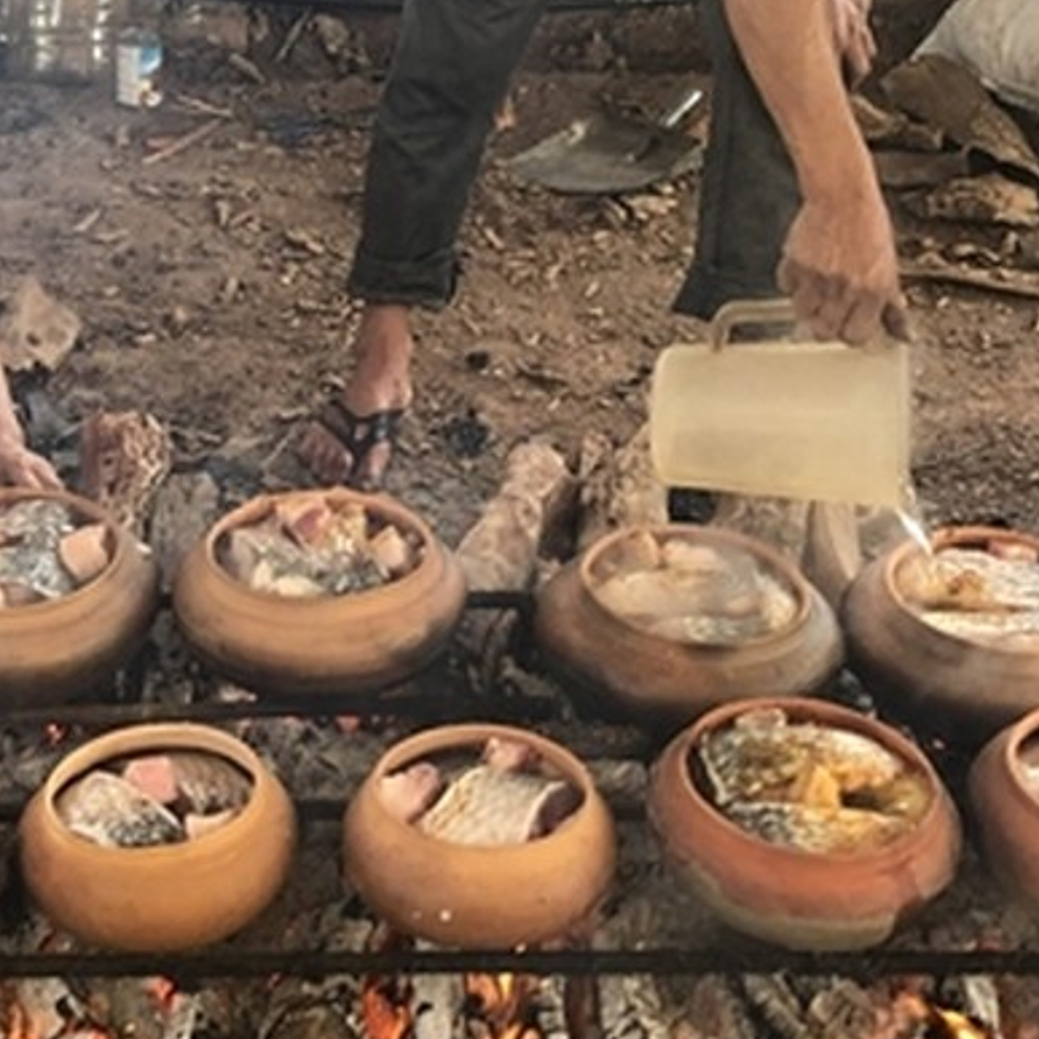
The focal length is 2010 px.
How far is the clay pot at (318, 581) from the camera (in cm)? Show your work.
Edges: (169, 594), (468, 594)
Actual size ≈ 39.5 cm
Size in the image = 468 − 169 = 299 px
Depth = focal length × actual size ÷ size in the image = 2010 × 39.5 ÷ 299 = 265.5 cm
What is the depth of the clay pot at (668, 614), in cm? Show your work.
Edges: (529, 628), (840, 628)
Actual size ≈ 40.5 cm
Size in the image = 840 − 529 = 311 px
Depth = focal length × actual size ÷ size in the image = 2010 × 40.5 ÷ 311 = 261.8 cm
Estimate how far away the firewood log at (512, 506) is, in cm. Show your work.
Edges: (553, 444), (470, 591)
Actual size ≈ 27.4 cm
Size in the image = √((553 − 470)² + (591 − 444)²) = 169 px
Depth = focal length × actual size ÷ size in the image = 2010 × 27.4 ÷ 169 = 325.9 cm
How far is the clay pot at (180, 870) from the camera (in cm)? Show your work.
Edges: (19, 834), (298, 834)
Actual size ≈ 31.7 cm
Size in the image = 298 − 19 = 279 px
Depth = focal length × actual size ÷ size in the image = 2010 × 31.7 ÷ 279 = 228.4 cm
